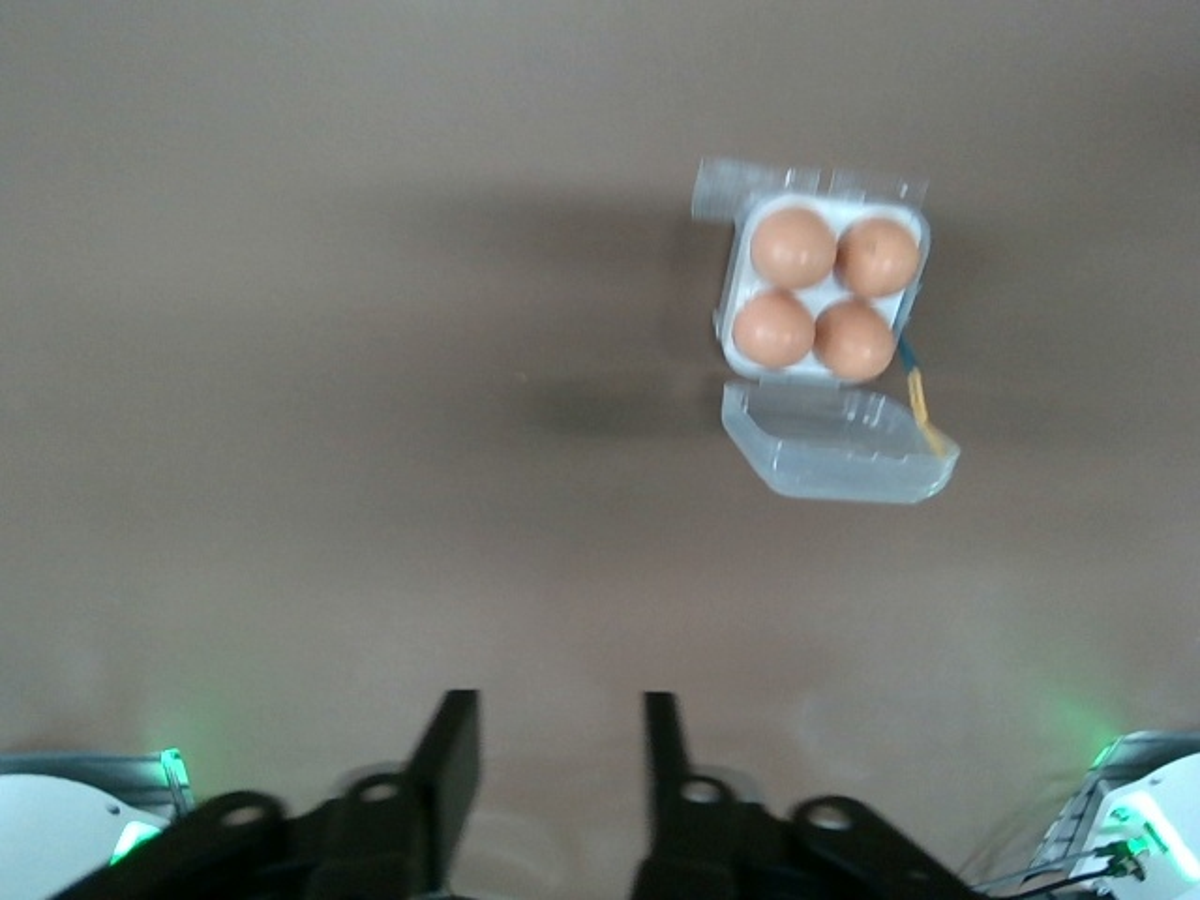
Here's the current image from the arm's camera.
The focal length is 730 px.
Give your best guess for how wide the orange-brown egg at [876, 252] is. 4.0 centimetres
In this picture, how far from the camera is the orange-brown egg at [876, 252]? 36.5 centimetres
